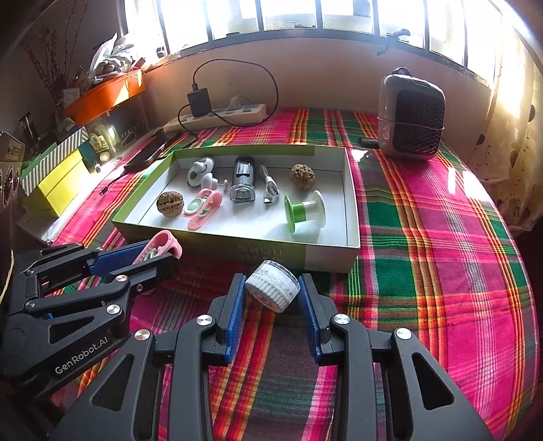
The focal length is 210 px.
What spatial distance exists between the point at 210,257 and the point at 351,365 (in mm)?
148

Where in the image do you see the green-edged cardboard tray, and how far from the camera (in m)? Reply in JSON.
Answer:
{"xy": [299, 253], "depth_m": 0.147}

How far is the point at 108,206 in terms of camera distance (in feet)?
0.876

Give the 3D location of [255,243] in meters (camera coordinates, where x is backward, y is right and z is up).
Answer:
(-0.147, -0.010, -0.011)

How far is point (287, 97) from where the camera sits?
45.3 cm

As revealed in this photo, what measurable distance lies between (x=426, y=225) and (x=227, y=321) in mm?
216

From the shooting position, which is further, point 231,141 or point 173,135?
point 173,135

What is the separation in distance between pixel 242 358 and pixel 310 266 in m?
0.085

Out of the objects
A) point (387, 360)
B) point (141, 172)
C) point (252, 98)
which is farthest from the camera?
point (252, 98)

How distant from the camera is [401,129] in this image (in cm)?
22.7

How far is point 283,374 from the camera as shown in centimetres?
11.2

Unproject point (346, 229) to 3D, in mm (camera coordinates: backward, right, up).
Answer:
(-186, 72, -2)

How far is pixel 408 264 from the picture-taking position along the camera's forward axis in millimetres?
153

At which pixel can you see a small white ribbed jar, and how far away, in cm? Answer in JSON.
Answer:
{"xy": [273, 289], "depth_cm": 10.3}

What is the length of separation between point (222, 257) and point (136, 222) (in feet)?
0.435

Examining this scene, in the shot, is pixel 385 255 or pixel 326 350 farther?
pixel 385 255

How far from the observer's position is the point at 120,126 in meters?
0.421

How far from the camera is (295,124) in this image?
0.383 m

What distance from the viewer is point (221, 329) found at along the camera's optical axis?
0.074 meters
